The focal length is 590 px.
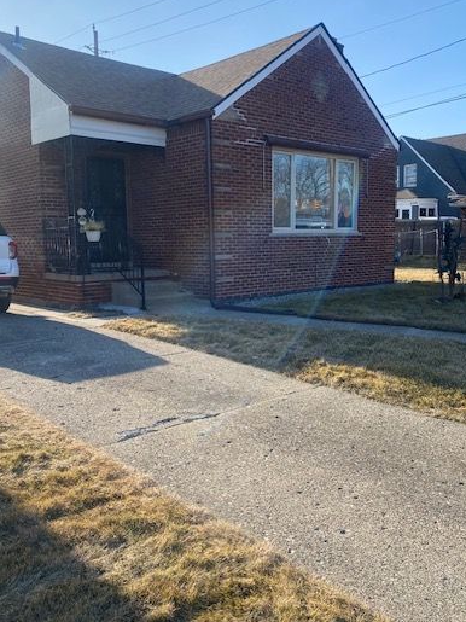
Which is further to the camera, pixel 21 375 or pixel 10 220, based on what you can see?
pixel 10 220

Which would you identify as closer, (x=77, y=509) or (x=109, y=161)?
(x=77, y=509)

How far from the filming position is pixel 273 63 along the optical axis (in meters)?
11.0

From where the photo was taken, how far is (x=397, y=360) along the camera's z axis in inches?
243

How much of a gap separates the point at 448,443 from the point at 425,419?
51 cm

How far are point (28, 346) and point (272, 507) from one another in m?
5.11

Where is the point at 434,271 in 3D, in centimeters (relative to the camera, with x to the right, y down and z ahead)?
(627, -124, 1822)

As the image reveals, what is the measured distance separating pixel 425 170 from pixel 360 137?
1091 inches

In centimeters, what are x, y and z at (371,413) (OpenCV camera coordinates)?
(111, 82, 473)

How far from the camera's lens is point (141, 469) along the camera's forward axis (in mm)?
3701

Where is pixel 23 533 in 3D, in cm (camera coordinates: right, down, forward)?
(-100, 106, 289)

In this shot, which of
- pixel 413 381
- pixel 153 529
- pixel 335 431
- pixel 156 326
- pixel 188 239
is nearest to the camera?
pixel 153 529

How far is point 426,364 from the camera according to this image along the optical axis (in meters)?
5.98

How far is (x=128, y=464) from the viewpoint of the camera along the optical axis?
377cm

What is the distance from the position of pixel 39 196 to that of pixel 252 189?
4.12 metres

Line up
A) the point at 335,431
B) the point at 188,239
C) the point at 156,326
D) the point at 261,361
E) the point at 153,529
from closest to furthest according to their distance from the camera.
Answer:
1. the point at 153,529
2. the point at 335,431
3. the point at 261,361
4. the point at 156,326
5. the point at 188,239

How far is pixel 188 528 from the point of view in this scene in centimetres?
294

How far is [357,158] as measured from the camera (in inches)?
509

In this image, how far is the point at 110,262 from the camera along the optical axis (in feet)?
40.5

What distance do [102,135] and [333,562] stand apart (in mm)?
9157

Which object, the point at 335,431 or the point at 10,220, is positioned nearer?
the point at 335,431

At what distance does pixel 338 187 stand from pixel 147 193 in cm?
407

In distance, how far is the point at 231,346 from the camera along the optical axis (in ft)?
23.7
